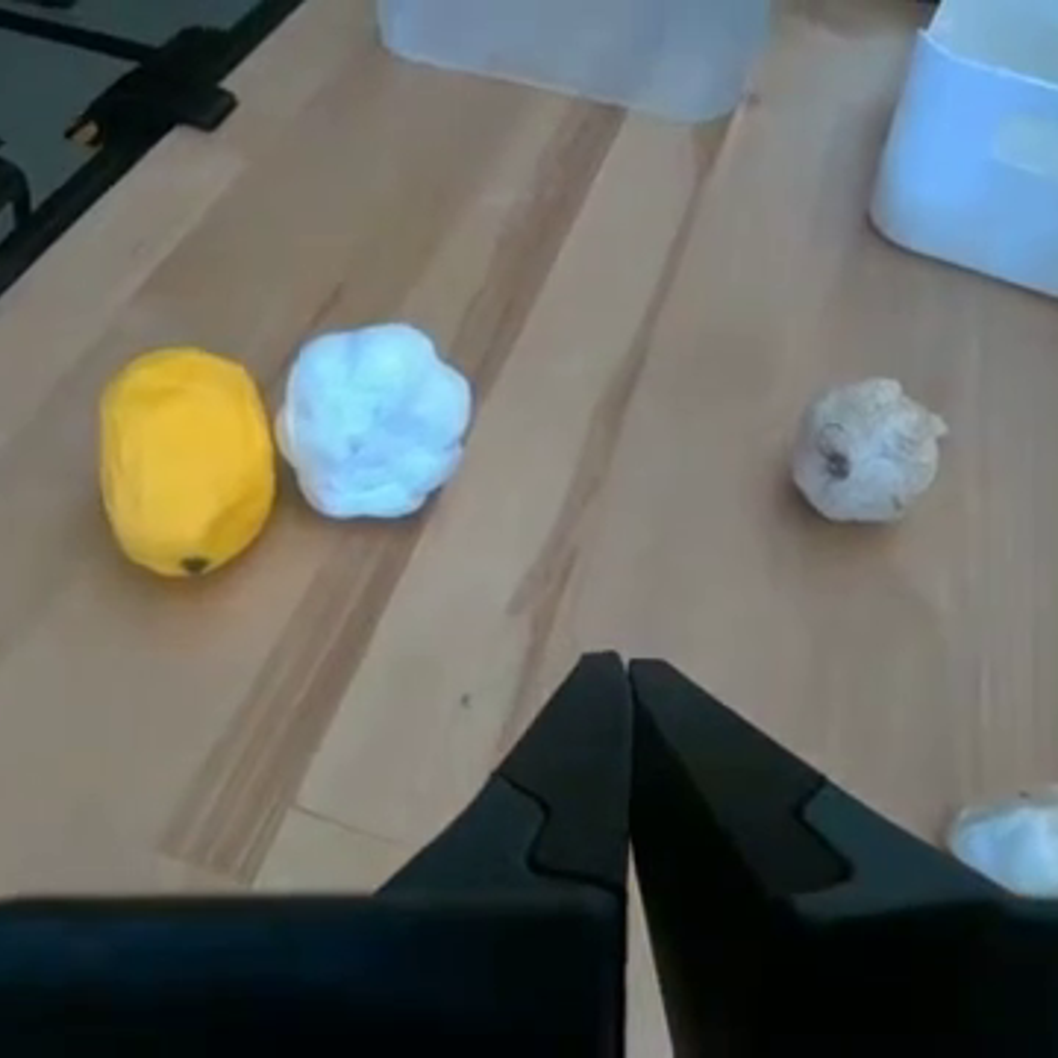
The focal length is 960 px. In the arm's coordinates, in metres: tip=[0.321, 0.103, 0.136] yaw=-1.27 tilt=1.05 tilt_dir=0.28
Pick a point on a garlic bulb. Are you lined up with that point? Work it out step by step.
Garlic bulb: at (871, 430)
Going straight down, the gripper lands at: (568, 1008)
Offset right in the image ≈ 0.090 m
Offset up in the image ≈ 0.147 m
Image right, in the arm's axes = (cos(yaw), sin(yaw)) = (cos(-1.27), sin(-1.27)) = (0.296, -0.955)
Image up, in the arm's axes = (-sin(yaw), cos(yaw)) = (0.955, 0.296)
Move = offset right × image right + offset up × image up = 0.090 × (0.296, -0.955) + 0.147 × (0.955, 0.296) = (0.167, -0.042) m
Goal = tip + move = (0.321, 0.103) + (0.167, -0.042) = (0.488, 0.061) m
Length of the move = √(0.167² + (-0.042)²) = 0.172 m
Lined up (within 0.02 m)? 0.172 ≥ 0.02, so no
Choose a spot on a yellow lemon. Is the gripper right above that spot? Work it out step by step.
Yellow lemon: at (186, 465)
Going straight down, the gripper lands at: (568, 1008)
Offset right in the image ≈ -0.102 m
Offset up in the image ≈ 0.121 m
Image right, in the arm's axes = (cos(yaw), sin(yaw)) = (cos(-1.27), sin(-1.27)) = (0.296, -0.955)
Image up, in the arm's axes = (-sin(yaw), cos(yaw)) = (0.955, 0.296)
Move = offset right × image right + offset up × image up = -0.102 × (0.296, -0.955) + 0.121 × (0.955, 0.296) = (0.085, 0.133) m
Goal = tip + move = (0.321, 0.103) + (0.085, 0.133) = (0.406, 0.236) m
Length of the move = √(0.085² + 0.133²) = 0.158 m
Lined up (within 0.02 m)? 0.158 ≥ 0.02, so no
